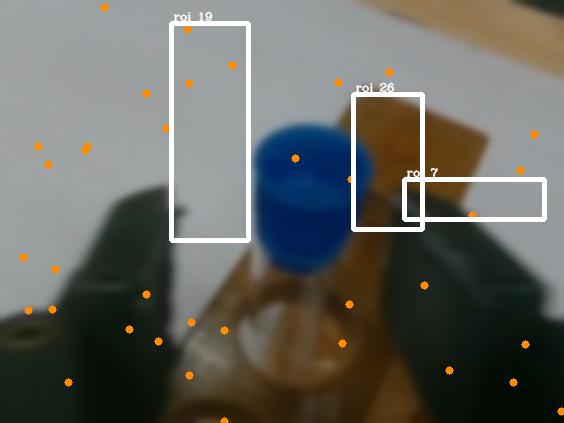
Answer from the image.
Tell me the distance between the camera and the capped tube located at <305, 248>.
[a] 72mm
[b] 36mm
[a] 72mm
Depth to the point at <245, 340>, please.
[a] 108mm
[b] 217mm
[a] 108mm
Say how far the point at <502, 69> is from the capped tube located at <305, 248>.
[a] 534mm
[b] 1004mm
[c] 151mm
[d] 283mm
[d] 283mm
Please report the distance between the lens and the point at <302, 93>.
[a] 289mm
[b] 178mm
[a] 289mm
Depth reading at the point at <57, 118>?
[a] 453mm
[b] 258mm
[b] 258mm
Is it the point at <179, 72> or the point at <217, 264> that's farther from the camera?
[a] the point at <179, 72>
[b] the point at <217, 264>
[a] the point at <179, 72>
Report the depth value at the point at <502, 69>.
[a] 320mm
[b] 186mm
[a] 320mm
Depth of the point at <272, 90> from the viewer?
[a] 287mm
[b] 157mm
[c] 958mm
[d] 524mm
[a] 287mm
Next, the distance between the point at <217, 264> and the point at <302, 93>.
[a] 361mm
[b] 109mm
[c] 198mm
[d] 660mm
[b] 109mm
